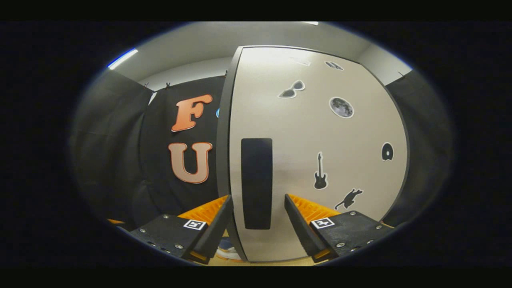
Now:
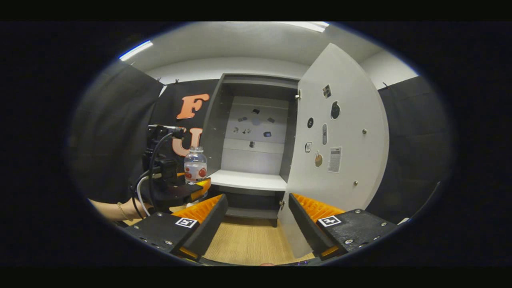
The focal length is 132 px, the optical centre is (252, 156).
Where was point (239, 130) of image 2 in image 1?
hidden
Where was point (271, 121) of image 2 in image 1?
hidden
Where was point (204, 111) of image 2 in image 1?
[209, 118]
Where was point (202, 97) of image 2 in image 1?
[203, 99]
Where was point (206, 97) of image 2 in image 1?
[208, 98]
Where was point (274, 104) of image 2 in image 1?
hidden
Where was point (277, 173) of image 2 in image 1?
hidden
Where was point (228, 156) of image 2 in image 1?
hidden
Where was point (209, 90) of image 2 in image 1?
[210, 90]
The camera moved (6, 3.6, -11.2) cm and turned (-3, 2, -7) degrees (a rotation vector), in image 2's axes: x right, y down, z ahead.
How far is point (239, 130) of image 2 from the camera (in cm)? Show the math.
In image 1: hidden, so can't triangulate
Depth ~ 31.1 cm
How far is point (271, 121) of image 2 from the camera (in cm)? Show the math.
In image 1: hidden, so can't triangulate
Depth ~ 30.6 cm
